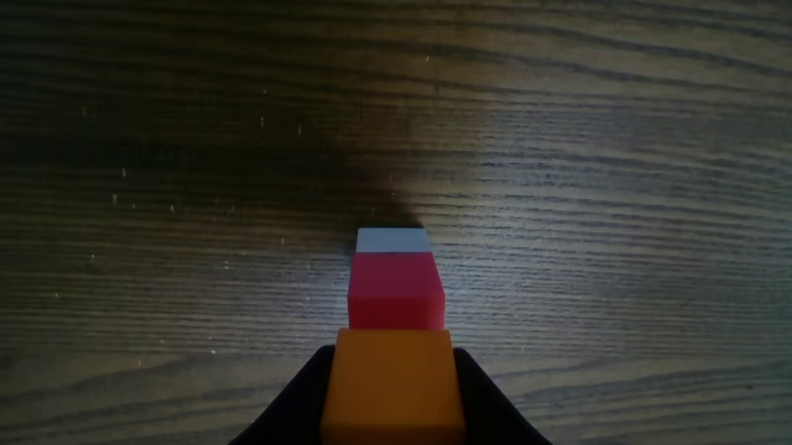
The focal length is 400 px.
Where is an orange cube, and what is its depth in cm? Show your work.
Pixel: (394, 399)
Edge pixels: (328, 386), (458, 386)
Size in the image = 458 - 328 = 130 px
Physical size ≈ 2.6 cm
Distance = focal length × physical size / size in the image = 400 × 2.6 / 130 = 8.0 cm
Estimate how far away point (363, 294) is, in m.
0.10
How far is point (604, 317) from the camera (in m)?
0.17
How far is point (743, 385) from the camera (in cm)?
18.6
